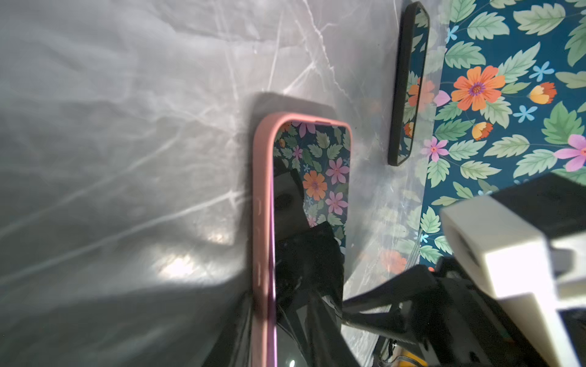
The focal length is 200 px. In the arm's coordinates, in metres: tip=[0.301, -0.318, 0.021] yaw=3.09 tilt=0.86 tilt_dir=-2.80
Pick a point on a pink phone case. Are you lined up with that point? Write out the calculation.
Pink phone case: pixel (263, 347)
Where the gripper would land if lowered straight down: (279, 304)
Gap right in the picture ≈ -0.010 m
Gap up in the picture ≈ -0.015 m
Picture right, in the arm's axes = (cos(yaw), sin(yaw)) = (cos(3.09), sin(3.09)) = (-0.999, 0.052)
Picture up, in the arm's axes = (-sin(yaw), cos(yaw)) = (-0.052, -0.999)
Move = gap right × picture right + gap up × picture up = -0.010 × (-0.999, 0.052) + (-0.015) × (-0.052, -0.999) = (0.011, 0.014) m
Target = tip + move = (0.301, -0.318) + (0.011, 0.014) = (0.312, -0.304) m
Length of the move = √(0.011² + 0.014²) = 0.018 m
Lined up (within 0.02 m)? 0.018 < 0.02, so yes
